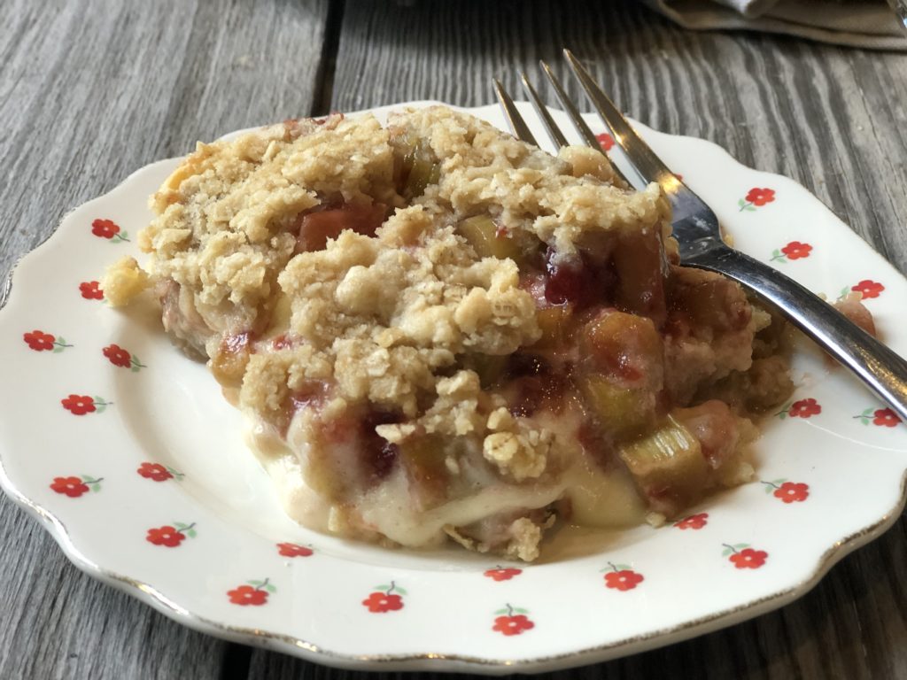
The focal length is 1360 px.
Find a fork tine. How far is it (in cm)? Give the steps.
Location: (624, 130)
Opposite edges: (564, 50), (671, 190)
Size in pixels = √((671 - 564)² + (190 - 50)²) = 176 px
Actual size ≈ 3.6 cm
Distance from the camera = focal length × actual size / size in pixels = 1360 × 3.6 / 176 = 27.8 cm
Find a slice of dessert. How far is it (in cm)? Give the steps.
Location: (453, 330)
Opposite edges: (143, 232), (752, 428)
Size in pixels = √((752 - 143)² + (428 - 232)²) = 640 px
Actual size ≈ 10.0 cm
Distance from the camera = focal length × actual size / size in pixels = 1360 × 10.0 / 640 = 21.2 cm
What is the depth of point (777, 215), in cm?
25.8
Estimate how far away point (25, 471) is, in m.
0.21
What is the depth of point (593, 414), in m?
0.21
